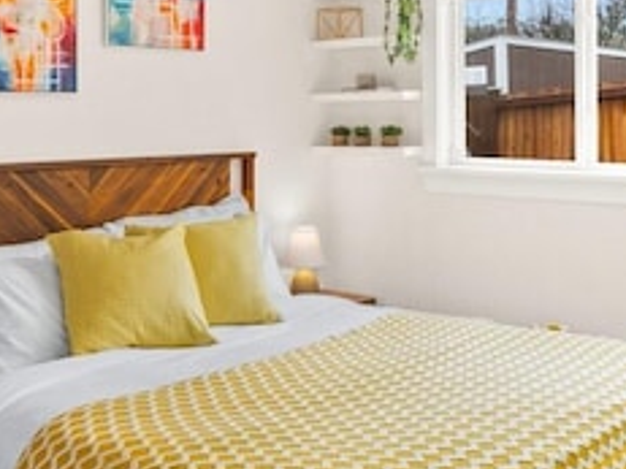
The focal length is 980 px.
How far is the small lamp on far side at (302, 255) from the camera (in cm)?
451.6
